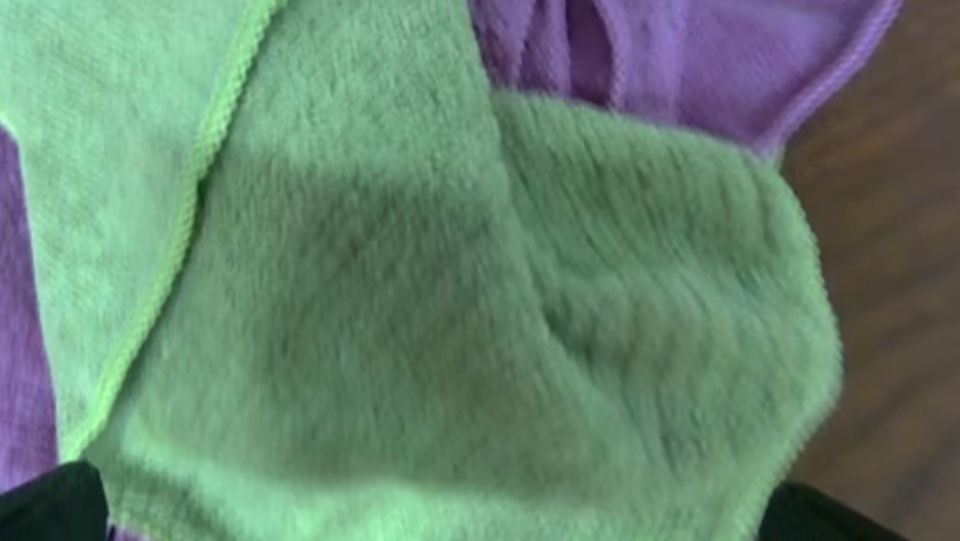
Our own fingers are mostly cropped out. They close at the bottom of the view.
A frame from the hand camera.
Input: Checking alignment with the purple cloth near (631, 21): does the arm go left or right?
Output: Right
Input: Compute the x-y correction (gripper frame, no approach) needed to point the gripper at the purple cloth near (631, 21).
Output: 4.8 centimetres to the right and 6.0 centimetres up
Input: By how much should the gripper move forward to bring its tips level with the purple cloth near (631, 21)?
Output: 10.3 centimetres
